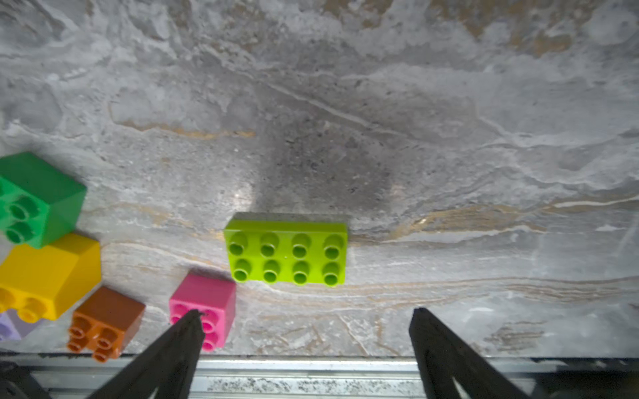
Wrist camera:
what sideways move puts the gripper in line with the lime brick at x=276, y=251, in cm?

1.8 to the left

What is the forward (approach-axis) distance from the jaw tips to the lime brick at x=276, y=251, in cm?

2.6

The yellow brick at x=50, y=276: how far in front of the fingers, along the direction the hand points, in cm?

2.5

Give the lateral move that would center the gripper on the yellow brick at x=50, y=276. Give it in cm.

14.0 to the left

